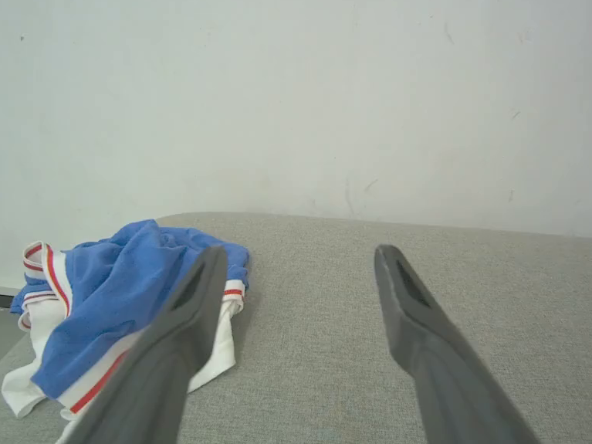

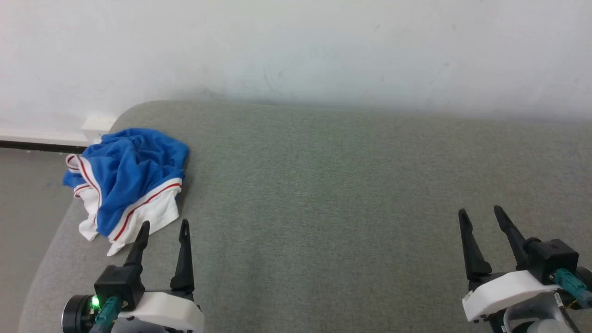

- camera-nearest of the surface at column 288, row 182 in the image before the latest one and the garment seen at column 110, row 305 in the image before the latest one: garment seen at column 110, row 305 in the image before the latest one
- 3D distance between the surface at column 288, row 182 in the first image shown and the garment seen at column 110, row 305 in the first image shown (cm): 40.5
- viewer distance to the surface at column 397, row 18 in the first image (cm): 49.2
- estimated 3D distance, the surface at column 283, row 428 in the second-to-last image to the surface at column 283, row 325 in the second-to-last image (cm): 8.5
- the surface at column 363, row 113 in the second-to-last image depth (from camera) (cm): 56.3
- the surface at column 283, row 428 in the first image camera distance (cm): 24.3
